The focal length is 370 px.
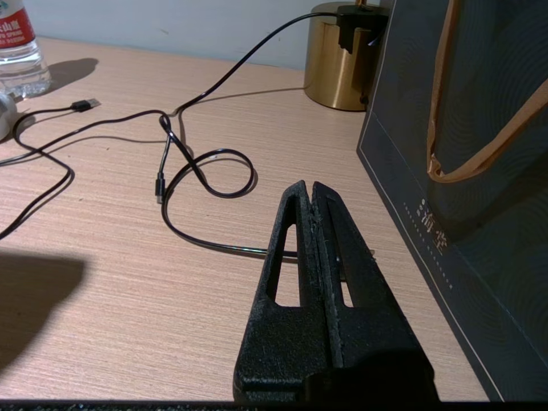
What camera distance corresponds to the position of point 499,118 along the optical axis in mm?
204

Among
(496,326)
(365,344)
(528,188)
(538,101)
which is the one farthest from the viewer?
(496,326)

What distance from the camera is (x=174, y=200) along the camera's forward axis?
13.84 inches

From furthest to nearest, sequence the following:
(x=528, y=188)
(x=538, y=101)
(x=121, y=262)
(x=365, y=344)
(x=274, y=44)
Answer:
(x=274, y=44) → (x=121, y=262) → (x=528, y=188) → (x=538, y=101) → (x=365, y=344)

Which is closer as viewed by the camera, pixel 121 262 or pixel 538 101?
pixel 538 101

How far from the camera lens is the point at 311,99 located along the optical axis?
0.523 m

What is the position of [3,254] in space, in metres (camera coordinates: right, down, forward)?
(-0.218, 0.039, 0.296)

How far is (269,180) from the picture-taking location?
1.255 ft

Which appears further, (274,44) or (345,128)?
(274,44)

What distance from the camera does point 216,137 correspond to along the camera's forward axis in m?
0.435

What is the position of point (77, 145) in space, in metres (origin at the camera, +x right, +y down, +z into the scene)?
(-0.218, -0.067, 0.408)

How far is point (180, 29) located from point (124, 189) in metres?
0.364

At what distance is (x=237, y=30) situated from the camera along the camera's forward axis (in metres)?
0.586

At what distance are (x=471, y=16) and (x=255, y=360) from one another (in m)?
0.238

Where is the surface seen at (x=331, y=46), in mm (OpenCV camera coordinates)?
(72, -198, 458)

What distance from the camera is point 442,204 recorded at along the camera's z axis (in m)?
0.271

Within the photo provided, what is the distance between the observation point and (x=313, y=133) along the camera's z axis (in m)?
0.454

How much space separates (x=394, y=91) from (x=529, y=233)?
0.576 ft

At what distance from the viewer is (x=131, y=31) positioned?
61.8cm

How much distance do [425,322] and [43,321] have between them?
27.8 centimetres

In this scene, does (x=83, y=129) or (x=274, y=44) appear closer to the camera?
(x=83, y=129)

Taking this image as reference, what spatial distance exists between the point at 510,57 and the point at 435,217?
0.125 meters
